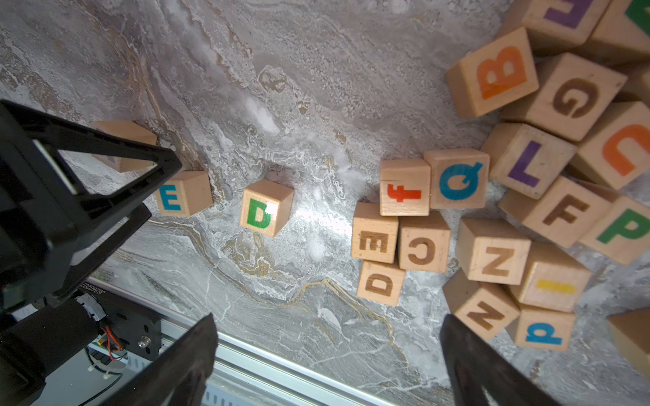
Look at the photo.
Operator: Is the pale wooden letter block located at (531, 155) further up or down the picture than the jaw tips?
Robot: up
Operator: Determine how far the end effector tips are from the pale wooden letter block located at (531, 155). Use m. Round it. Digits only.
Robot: 0.13
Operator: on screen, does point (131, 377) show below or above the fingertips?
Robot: below
